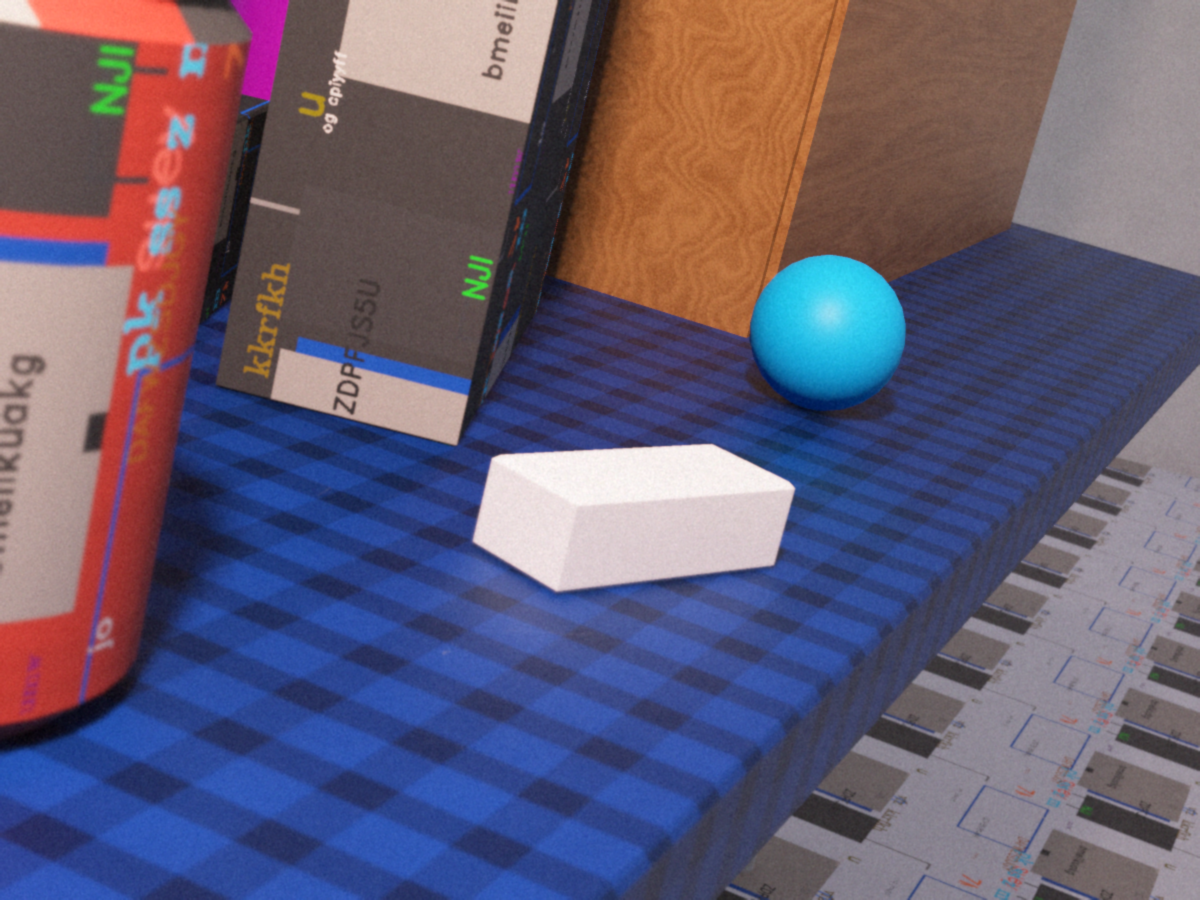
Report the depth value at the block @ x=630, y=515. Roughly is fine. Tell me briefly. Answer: The block @ x=630, y=515 sits about 41 cm away.
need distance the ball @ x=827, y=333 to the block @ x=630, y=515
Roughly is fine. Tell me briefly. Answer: About 19 cm, straight-line.
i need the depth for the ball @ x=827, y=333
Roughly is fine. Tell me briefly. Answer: The depth is 58 cm.
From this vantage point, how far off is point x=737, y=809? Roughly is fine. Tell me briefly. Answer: The camera is 35 cm from point x=737, y=809.
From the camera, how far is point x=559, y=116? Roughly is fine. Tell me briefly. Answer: 54 cm or so.
